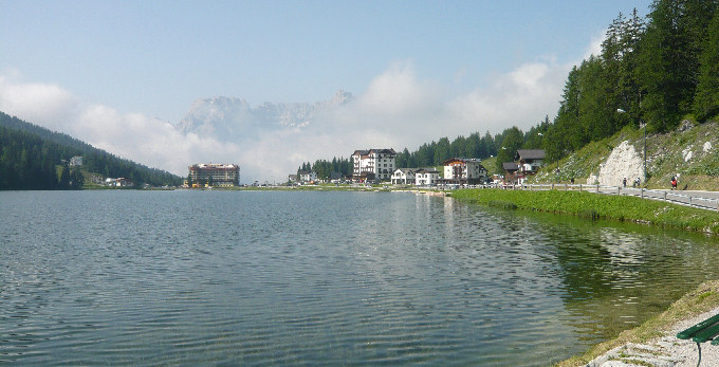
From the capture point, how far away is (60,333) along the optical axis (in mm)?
17641

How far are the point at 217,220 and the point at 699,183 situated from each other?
200 ft

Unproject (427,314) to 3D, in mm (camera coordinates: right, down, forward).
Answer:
(2509, 4823, 19375)

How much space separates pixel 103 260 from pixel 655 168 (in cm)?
7438

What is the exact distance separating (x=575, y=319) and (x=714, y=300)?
430 cm

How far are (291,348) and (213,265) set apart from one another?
16806 mm

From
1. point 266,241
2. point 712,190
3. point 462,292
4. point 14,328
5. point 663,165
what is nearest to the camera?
point 14,328

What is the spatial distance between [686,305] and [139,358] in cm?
1723

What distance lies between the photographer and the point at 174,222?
66062 mm

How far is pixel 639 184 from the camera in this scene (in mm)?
75812

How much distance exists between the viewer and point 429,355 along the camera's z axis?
14828mm

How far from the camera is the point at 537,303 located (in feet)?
68.7

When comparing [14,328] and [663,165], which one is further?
[663,165]

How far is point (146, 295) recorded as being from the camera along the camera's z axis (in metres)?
23.2

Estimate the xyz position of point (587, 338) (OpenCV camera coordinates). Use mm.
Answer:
(6922, 4722, 16000)

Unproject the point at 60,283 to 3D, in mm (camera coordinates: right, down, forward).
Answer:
(-14781, 4971, 26062)

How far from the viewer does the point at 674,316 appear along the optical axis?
15898 millimetres

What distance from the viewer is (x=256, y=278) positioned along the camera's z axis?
2686 cm

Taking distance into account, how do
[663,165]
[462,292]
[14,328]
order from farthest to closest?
1. [663,165]
2. [462,292]
3. [14,328]

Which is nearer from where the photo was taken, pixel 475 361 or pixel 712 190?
pixel 475 361

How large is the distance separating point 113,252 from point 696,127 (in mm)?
76662

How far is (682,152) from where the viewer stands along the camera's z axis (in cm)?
7319

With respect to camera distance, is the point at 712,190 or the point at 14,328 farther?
the point at 712,190
